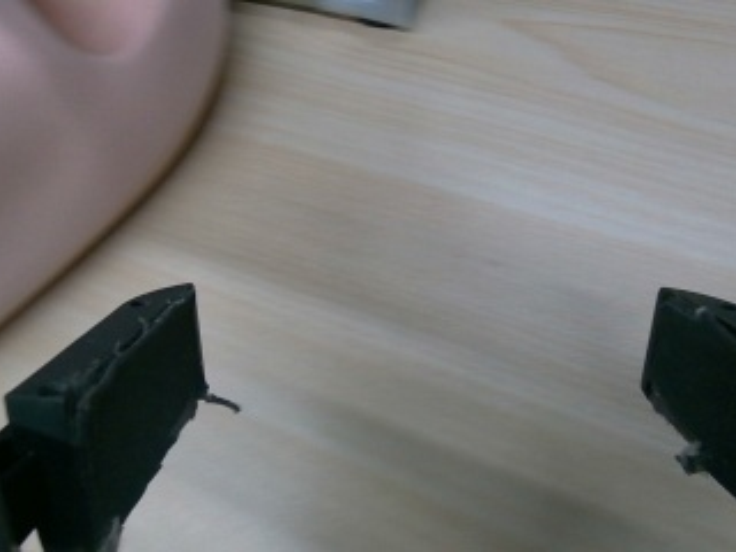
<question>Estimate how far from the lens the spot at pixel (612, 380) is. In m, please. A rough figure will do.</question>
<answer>Approx. 0.12m</answer>
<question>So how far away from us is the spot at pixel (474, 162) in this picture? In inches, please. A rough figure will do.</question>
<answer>Approx. 6in</answer>
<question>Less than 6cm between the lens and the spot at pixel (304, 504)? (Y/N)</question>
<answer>N</answer>
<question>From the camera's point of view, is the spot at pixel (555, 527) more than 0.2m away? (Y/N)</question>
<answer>N</answer>
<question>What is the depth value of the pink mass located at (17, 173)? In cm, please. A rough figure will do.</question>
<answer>Approx. 13cm</answer>
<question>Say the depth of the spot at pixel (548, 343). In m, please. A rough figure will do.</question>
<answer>Approx. 0.13m</answer>
